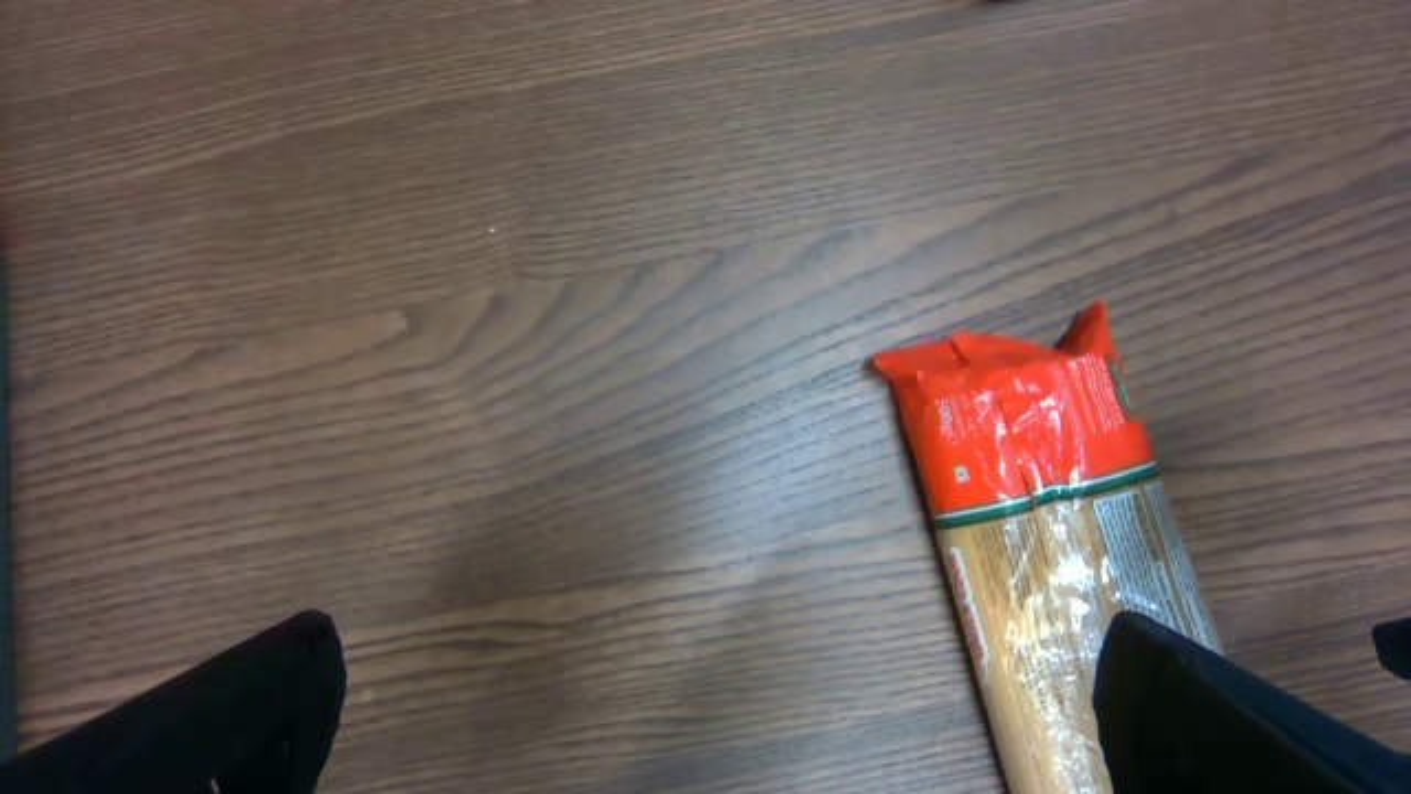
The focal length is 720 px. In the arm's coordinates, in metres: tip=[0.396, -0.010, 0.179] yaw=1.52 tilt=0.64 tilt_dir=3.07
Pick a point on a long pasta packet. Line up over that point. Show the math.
Long pasta packet: at (1037, 550)
Spot straight below the gripper: (697, 572)
Error right in the picture ≈ 0.118 m
Error up in the picture ≈ 0.010 m
Picture right, in the arm's axes = (cos(yaw), sin(yaw)) = (cos(1.52), sin(1.52)) = (0.051, 0.999)
Picture up, in the arm's axes = (-sin(yaw), cos(yaw)) = (-0.999, 0.051)
Move = error right × picture right + error up × picture up = 0.118 × (0.051, 0.999) + 0.010 × (-0.999, 0.051) = (-0.004, 0.118) m
New position = tip + move = (0.396, -0.010) + (-0.004, 0.118) = (0.392, 0.108) m
Distance to move = √((-0.004)² + 0.118²) = 0.118 m
Lined up before moving (within 0.02 m)? 0.118 ≥ 0.02, so no
